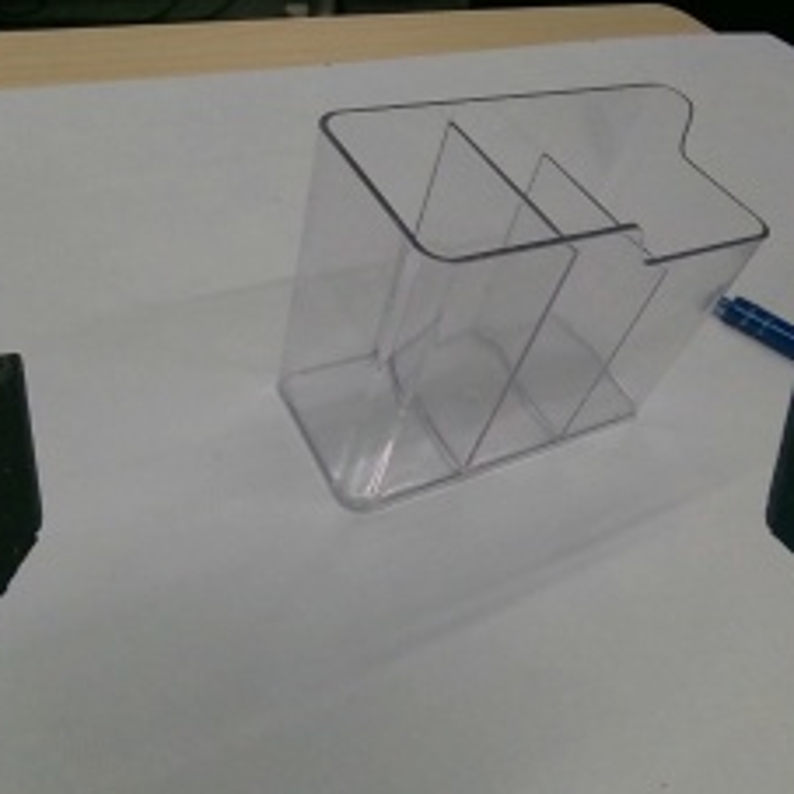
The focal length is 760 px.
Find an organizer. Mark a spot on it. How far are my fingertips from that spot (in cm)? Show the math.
Where the fingertips would meet: at (421, 388), depth: about 11.2 cm
Organizer: at (463, 386), depth: about 20.4 cm
Ahead = object depth - fingertip depth = 20.4 - 11.2 = 9.2 cm
Right of the fingertips: about 2.0 cm
Down from the fingertips: about 0.1 cm
Distance = sqrt(ahead^2 + right^2 + down^2) = sqrt(9.2^2 + 2.0^2 + 0.1^2) = 9.4 cm
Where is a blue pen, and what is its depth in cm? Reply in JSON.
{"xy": [746, 316], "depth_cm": 32.8}
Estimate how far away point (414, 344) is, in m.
0.181
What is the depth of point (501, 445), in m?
0.247
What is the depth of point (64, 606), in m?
0.200
